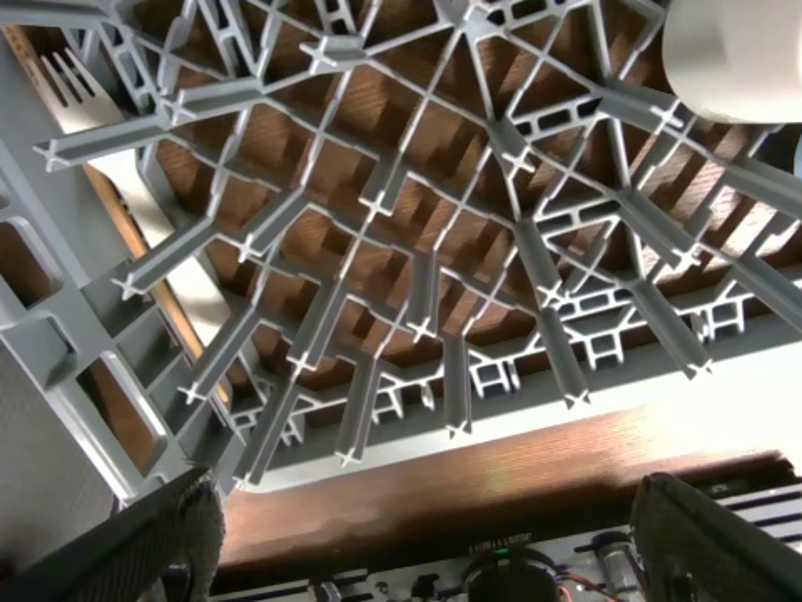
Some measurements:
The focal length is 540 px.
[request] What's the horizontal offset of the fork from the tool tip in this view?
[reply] It's 15.9 centimeters left.
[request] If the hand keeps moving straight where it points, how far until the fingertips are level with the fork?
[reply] Still 18.7 centimeters.
